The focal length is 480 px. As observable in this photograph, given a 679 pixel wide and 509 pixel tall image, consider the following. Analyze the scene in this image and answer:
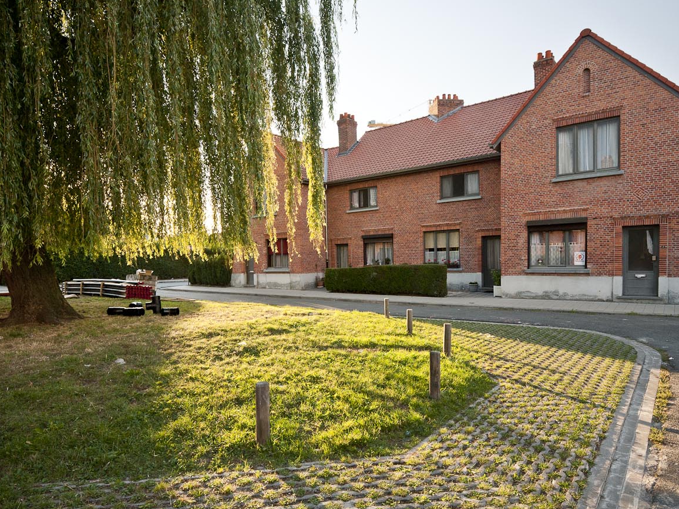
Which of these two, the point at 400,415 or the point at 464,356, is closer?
the point at 400,415

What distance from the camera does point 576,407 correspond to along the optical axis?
18.5 ft

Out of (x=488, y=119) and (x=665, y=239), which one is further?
(x=488, y=119)

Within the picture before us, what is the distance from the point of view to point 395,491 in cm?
365

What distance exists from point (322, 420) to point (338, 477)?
1.16 metres

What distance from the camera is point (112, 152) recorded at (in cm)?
577

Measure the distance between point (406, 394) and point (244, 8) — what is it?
223 inches

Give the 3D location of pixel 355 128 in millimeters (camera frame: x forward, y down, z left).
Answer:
(28486, -7375, -919)

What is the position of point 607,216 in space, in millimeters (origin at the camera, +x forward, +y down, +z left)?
(16310, -1267, -9151)

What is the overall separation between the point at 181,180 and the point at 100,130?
1.10m

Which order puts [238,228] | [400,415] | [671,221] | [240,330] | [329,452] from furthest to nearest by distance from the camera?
1. [671,221]
2. [240,330]
3. [238,228]
4. [400,415]
5. [329,452]

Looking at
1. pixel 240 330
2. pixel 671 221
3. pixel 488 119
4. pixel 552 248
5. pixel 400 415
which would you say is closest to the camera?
pixel 400 415

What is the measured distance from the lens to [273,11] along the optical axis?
26.0ft

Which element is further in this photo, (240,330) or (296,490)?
(240,330)

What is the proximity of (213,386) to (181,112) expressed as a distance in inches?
143

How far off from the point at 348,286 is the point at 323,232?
5190 mm

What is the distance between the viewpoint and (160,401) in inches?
214

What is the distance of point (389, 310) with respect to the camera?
1458 centimetres

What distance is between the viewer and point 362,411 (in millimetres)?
5260

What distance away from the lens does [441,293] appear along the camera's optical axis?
63.7 ft

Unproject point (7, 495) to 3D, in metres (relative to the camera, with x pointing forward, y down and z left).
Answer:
(3.59, 1.84, 2.53)

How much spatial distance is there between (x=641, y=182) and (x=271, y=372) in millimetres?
14720

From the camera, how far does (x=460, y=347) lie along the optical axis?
866 centimetres
